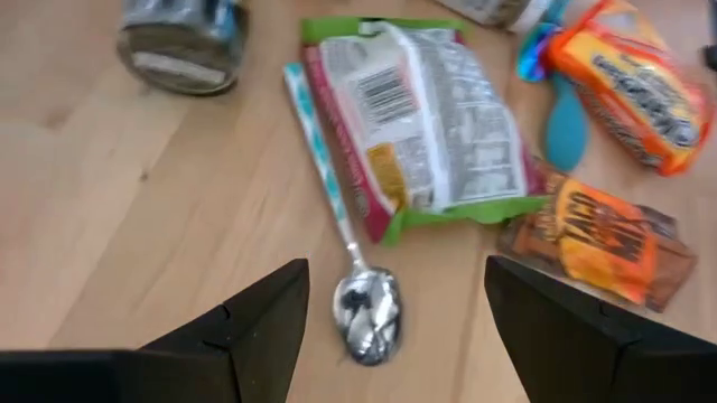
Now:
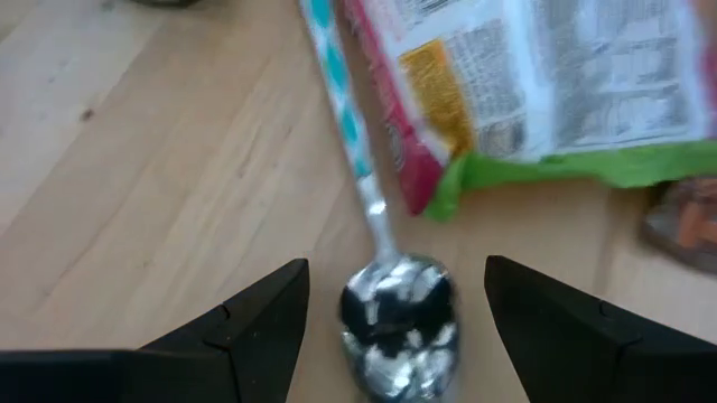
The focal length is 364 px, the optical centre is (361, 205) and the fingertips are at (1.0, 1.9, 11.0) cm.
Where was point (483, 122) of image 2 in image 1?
[413, 191]
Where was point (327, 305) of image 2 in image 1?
[322, 300]
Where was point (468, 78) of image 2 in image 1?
[405, 166]
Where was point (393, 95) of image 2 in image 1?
[362, 173]
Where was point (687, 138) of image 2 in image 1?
[517, 195]
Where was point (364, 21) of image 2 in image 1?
[340, 121]
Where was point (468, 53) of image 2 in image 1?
[405, 151]
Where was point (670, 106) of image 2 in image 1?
[508, 178]
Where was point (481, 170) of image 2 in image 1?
[412, 217]
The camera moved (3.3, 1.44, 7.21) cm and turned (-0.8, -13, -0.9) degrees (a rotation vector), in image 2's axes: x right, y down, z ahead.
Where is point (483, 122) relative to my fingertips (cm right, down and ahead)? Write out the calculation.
Same point in image 1: (413, 191)
Lens distortion: small
Corrected for the turn = (413, 191) rotated by (0.8, 13, 0.9) degrees = (502, 186)
Disparity in y = 186 − 122 = 64 px
Pixels from centre = 186 − 205 = -19 px
Depth = (focal length × move down − pixels from centre × move ahead) ÷ disparity = (364 × 1.44 − (-19) × 7.21) ÷ 64 = (524.16 − (-136.99)) ÷ 64 = 661.15 ÷ 64 = 10.3 cm
Right of the camera = (x − centre x) × depth ÷ focal length = (483 − 361) × 10.3 ÷ 364 = 3.5 cm
Down from the camera = (y − centre y) × depth ÷ focal length = (122 − 205) × 10.3 ÷ 364 = -2.3 cm
From the fingertips = (right, down, depth) − fingertips = (3.5, -2.3, 10.3) − (1.0, 1.9, 11.0) = (2.5, -4.2, -0.7) cm
If I closed now, would that point be between the fingertips? no
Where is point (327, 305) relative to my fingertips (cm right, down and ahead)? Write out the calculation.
Same point in image 1: (322, 300)
Lens distortion: small
Corrected for the turn = (322, 300) rotated by (0.8, 13, 0.9) degrees = (403, 295)
Disparity in x = 403 − 327 = 76 px
Pixels from centre = 403 − 361 = 42 px
Depth = (focal length × move right − pixels from centre × move ahead) ÷ disparity = (364 × 3.3 − 42 × 7.21) ÷ 76 = (1201.2 − 302.82) ÷ 76 = 898.38 ÷ 76 = 11.8 cm
Right of the camera = (x − centre x) × depth ÷ focal length = (327 − 361) × 11.8 ÷ 364 = -1.1 cm
Down from the camera = (y − centre y) × depth ÷ focal length = (305 − 205) × 11.8 ÷ 364 = 3.2 cm
From the fingertips = (right, down, depth) − fingertips = (-1.1, 3.2, 11.8) − (1.0, 1.9, 11.0) = (-2.1, 1.3, 0.8) cm
If I closed now, would that point be between the fingertips? maybe
